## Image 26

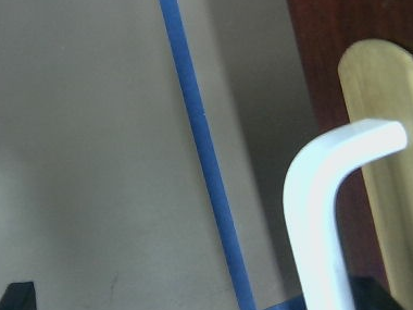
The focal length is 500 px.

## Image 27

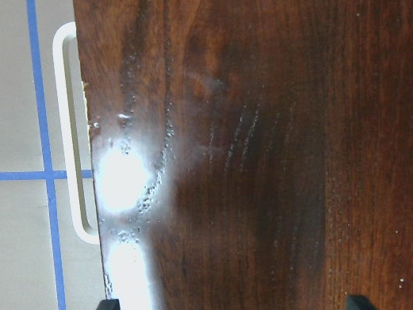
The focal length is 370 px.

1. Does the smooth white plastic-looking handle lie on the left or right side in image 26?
Right
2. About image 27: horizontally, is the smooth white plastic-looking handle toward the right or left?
Left
